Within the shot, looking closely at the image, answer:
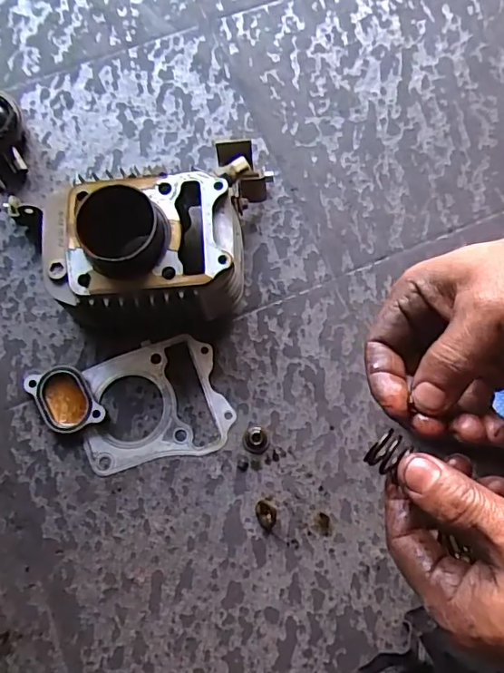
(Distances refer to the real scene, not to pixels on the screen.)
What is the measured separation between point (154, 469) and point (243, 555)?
0.094m

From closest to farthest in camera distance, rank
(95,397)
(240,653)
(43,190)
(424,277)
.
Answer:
(424,277) < (240,653) < (95,397) < (43,190)

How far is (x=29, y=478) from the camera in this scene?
16.15 inches

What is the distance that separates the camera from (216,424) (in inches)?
16.64

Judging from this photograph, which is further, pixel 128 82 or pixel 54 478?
pixel 128 82

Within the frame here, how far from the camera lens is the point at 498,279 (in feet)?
0.828

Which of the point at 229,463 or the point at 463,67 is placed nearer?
the point at 229,463

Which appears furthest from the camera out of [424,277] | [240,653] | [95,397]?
[95,397]

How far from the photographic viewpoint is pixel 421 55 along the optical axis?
0.516 meters

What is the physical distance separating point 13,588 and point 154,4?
0.545 meters

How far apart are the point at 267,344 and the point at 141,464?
0.139 m

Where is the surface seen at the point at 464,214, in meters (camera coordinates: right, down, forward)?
(0.190, -0.109, 0.472)

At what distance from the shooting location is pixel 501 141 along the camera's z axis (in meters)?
0.493

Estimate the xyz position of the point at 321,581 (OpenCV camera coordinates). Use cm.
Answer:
(5.1, 18.1, 39.2)

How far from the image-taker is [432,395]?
0.847 feet

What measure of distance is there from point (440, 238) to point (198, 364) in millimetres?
238

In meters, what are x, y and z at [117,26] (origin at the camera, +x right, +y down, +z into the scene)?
(-0.134, -0.308, 0.526)

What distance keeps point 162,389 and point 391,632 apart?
247mm

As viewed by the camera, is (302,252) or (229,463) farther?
(302,252)

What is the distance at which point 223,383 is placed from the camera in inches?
16.97

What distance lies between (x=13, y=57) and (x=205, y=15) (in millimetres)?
193

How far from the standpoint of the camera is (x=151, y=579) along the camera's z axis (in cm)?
39.2

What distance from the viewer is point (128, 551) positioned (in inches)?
15.61
